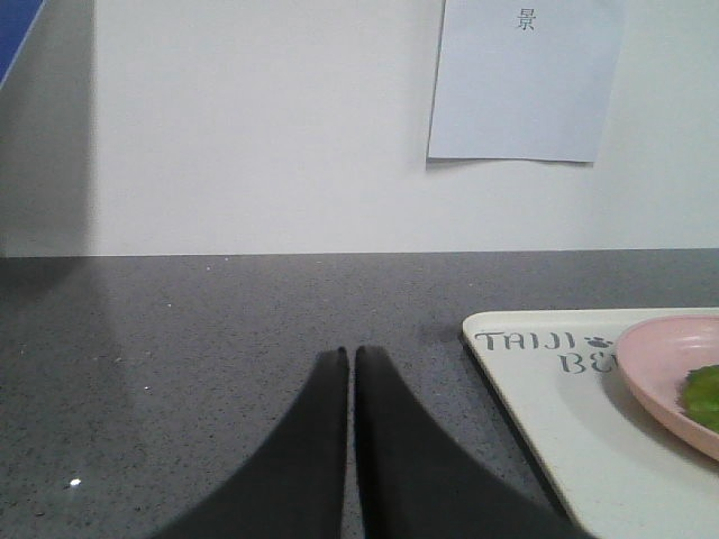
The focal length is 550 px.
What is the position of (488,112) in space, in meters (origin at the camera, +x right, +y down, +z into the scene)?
(0.159, -0.147, 0.618)

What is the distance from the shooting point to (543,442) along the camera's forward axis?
0.323m

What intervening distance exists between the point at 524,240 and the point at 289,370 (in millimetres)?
387

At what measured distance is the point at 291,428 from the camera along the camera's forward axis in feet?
0.272

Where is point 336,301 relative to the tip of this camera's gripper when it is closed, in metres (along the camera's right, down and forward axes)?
(-0.009, 0.025, 0.409)

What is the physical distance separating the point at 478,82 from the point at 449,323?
0.283 meters

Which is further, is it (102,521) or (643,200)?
(643,200)

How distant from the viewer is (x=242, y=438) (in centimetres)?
32.2

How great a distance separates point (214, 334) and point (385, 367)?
373 mm

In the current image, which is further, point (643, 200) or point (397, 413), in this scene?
point (643, 200)

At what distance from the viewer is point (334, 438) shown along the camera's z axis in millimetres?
80

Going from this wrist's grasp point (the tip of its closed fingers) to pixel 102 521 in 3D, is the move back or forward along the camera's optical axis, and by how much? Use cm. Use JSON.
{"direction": "forward", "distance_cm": 13.9}

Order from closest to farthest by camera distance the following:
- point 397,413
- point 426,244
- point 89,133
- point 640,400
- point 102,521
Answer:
point 397,413
point 102,521
point 640,400
point 89,133
point 426,244

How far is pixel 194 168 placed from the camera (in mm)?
612

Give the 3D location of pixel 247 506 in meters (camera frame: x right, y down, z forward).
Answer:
(-0.011, 0.030, 0.063)

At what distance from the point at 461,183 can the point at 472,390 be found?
322mm

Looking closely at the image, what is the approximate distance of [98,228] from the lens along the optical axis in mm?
618

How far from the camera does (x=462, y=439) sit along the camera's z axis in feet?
1.074

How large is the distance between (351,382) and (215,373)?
125 mm

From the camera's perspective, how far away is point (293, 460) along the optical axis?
0.242 feet

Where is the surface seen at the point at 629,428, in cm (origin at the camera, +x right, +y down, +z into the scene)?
(17.1, 11.1, 33.4)

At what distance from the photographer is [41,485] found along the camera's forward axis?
0.282m

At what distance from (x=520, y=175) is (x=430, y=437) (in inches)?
24.08

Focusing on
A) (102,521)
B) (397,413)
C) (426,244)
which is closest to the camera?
(397,413)

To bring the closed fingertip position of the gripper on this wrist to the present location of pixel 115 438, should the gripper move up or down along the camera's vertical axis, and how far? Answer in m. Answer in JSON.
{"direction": "down", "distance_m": 0.082}

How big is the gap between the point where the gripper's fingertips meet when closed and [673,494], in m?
0.250

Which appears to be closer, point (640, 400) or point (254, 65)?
point (640, 400)
